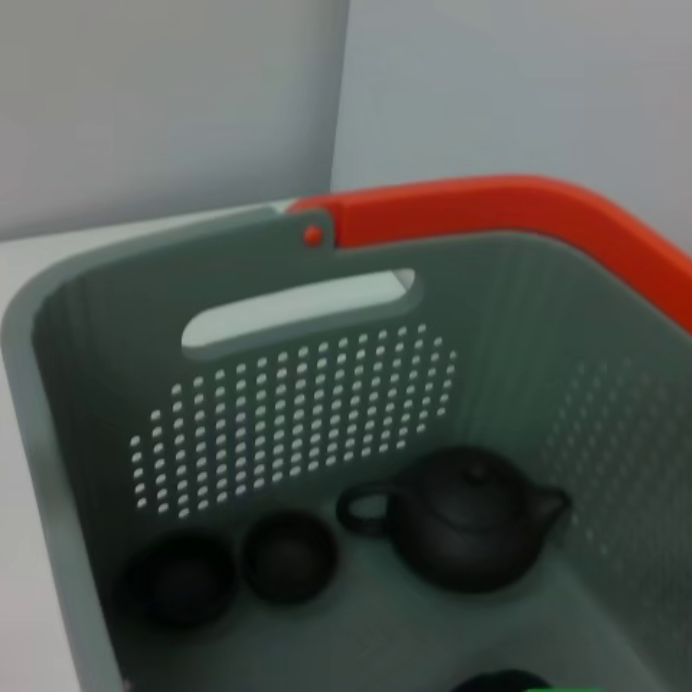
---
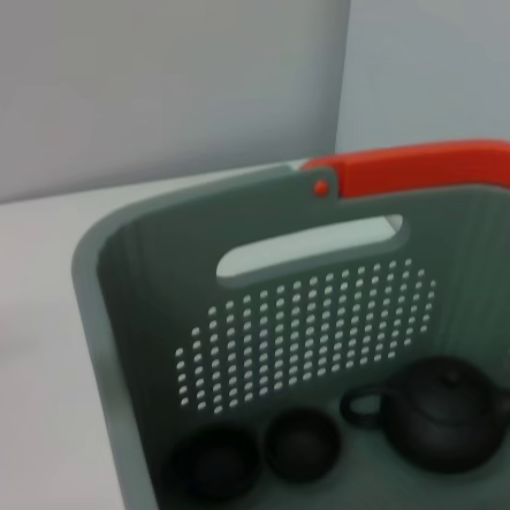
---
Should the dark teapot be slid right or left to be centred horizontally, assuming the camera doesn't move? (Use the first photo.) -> left
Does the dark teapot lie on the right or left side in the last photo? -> right
